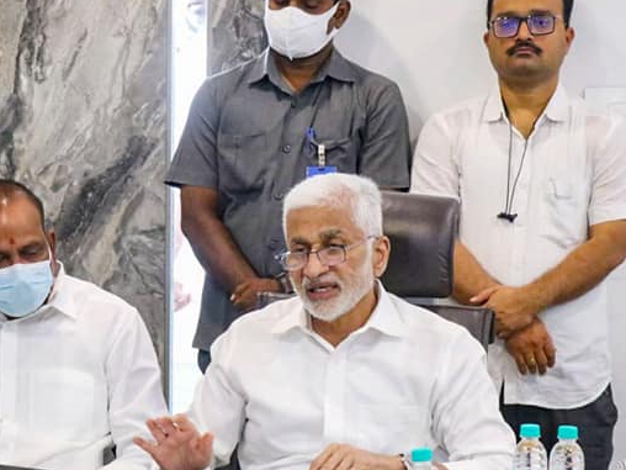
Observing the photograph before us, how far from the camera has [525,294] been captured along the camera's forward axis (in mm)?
3900

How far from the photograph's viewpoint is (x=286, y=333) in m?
3.39

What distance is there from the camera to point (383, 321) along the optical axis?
11.0 feet

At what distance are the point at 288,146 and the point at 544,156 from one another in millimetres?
726

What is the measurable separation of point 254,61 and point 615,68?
1.08 meters

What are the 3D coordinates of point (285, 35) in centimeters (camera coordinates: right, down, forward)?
(-8, -57, 406)

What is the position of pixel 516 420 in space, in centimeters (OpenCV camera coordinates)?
(58, 52, 405)

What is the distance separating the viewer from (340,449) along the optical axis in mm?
2876

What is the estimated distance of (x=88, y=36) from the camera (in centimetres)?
467

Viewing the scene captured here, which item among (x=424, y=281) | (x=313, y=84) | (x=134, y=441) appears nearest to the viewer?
(x=134, y=441)

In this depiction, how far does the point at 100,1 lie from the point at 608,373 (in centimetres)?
200

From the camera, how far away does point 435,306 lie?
11.7ft

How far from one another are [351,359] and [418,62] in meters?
1.37

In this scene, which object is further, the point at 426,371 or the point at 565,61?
the point at 565,61

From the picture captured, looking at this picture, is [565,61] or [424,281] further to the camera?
[565,61]

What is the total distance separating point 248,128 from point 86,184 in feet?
2.68

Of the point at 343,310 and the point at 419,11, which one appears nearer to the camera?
the point at 343,310

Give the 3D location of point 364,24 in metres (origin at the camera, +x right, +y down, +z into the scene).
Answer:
(0.16, -0.65, 4.43)

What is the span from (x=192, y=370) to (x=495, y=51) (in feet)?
4.85

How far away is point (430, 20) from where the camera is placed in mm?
4405

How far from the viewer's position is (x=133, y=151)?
4.68 metres

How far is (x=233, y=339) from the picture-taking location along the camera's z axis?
342cm

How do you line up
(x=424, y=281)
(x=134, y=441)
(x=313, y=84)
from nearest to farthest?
(x=134, y=441)
(x=424, y=281)
(x=313, y=84)
